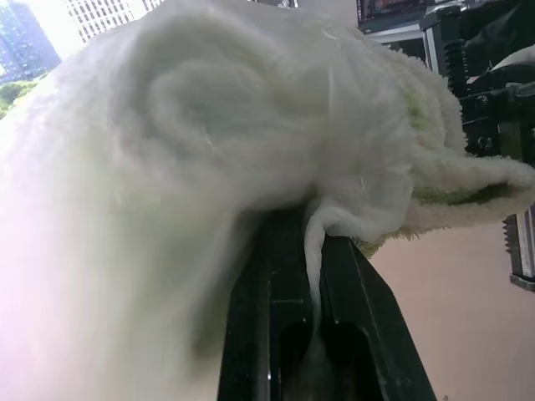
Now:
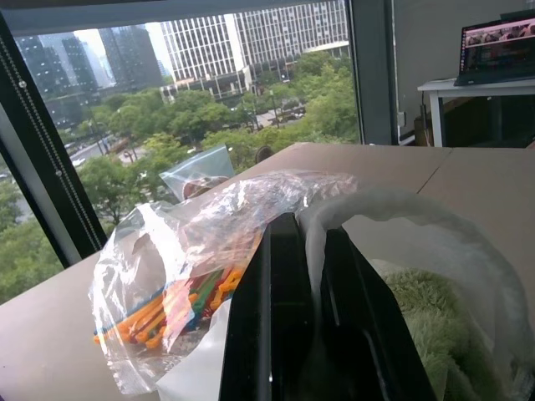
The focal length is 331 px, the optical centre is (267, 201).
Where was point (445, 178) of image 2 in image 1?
hidden
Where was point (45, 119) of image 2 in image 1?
out of view
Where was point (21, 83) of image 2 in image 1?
out of view
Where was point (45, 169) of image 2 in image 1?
out of view
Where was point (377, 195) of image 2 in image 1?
moved
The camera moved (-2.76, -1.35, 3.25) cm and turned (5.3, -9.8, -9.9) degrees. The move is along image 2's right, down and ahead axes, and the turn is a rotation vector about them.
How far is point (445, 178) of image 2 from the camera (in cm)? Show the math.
Match in image 1: hidden, so can't triangulate
Depth ≈ 55.5 cm
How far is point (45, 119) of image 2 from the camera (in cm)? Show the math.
Match in image 1: out of view, so can't triangulate
Depth ≈ 82.7 cm
